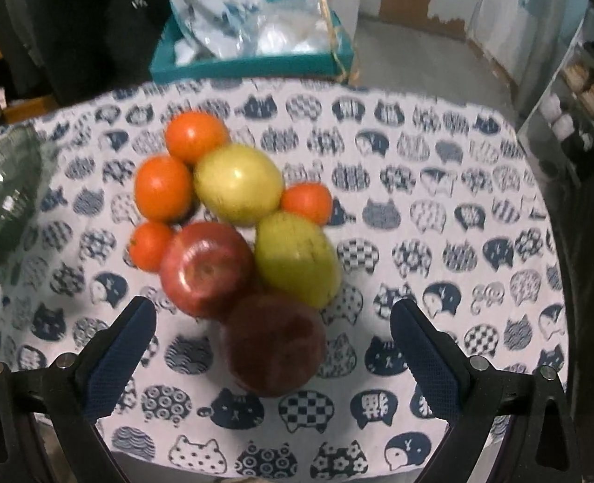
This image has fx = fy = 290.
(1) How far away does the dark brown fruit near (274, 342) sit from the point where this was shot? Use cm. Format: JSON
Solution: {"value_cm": 16}
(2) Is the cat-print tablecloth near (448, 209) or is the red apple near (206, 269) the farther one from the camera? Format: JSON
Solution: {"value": "cat-print tablecloth"}
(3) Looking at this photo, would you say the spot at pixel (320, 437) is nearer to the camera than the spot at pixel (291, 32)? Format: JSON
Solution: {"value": true}
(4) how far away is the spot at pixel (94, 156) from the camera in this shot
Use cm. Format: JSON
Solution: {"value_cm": 26}
